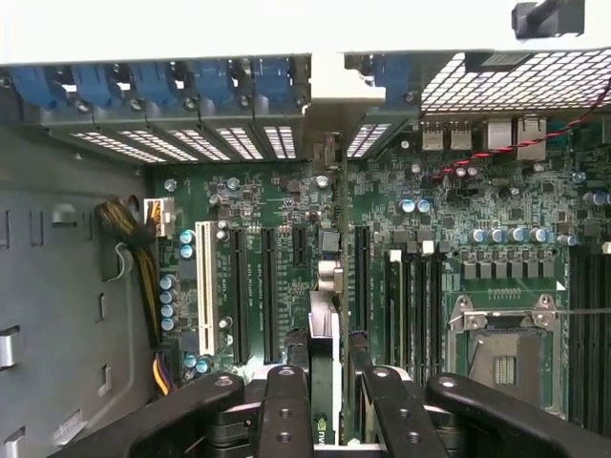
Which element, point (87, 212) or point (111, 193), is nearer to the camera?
point (87, 212)

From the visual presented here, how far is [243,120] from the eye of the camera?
14.3cm

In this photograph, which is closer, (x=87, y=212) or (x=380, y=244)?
(x=87, y=212)

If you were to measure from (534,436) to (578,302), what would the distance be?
0.215 m

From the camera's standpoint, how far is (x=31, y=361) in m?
0.144

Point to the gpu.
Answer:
[324, 383]

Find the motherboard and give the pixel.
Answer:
(286, 204)

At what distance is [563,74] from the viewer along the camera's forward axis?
155mm

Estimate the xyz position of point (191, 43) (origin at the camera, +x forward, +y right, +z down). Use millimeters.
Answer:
(97, -29, -50)

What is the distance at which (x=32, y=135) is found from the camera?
0.146 metres

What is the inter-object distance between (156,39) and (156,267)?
0.179m

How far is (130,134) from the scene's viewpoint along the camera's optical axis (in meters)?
0.160

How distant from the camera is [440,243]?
9.04 inches

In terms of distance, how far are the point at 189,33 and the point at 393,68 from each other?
66 millimetres

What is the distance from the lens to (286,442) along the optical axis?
0.238 feet

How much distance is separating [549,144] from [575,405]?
0.175 metres

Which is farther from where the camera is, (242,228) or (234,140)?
(242,228)

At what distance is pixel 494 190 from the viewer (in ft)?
0.809

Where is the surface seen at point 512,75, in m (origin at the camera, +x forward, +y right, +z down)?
(0.155, 0.087, -0.066)
